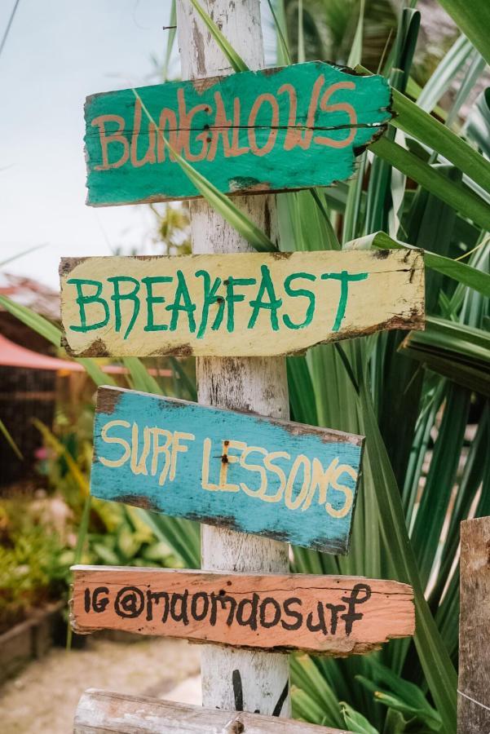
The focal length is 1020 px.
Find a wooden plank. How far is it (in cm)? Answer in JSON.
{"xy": [236, 301], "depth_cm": 160.8}
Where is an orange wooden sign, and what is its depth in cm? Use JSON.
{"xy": [245, 607], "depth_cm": 163.8}
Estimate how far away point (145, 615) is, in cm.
167.4
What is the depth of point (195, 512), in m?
1.646
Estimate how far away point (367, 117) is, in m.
1.553
